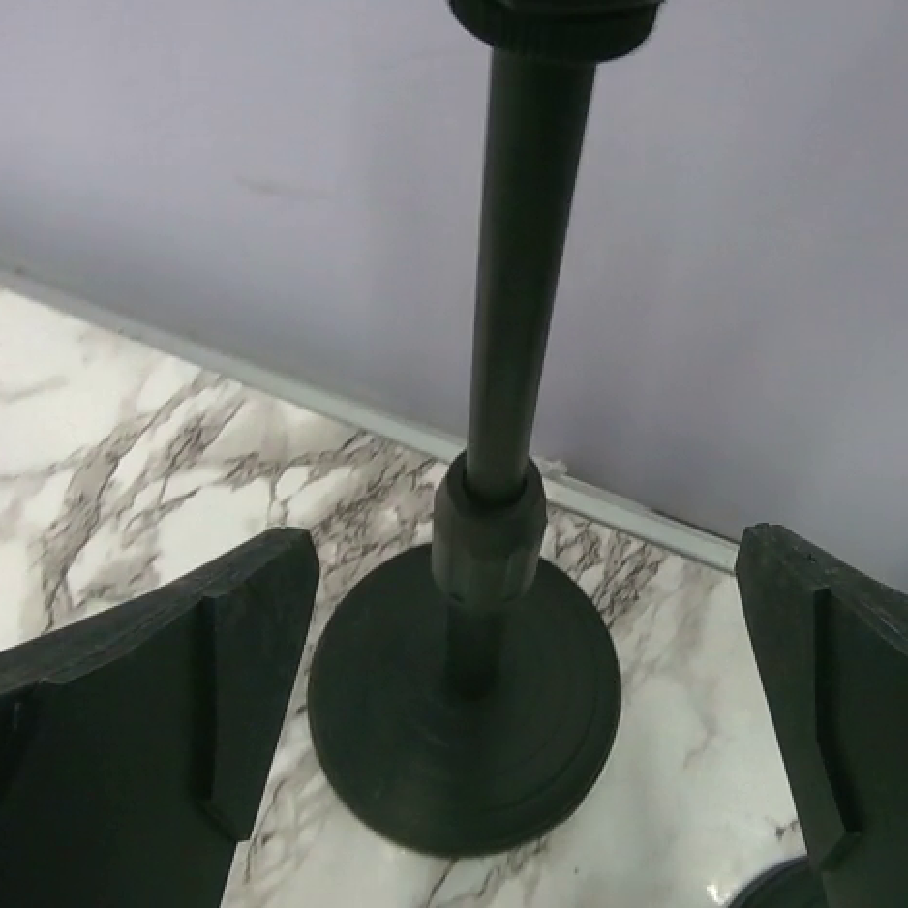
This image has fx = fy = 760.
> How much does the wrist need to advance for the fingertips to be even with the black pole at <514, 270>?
0.5 cm.
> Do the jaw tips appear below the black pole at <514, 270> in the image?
Yes.
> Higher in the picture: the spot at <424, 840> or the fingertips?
The fingertips.
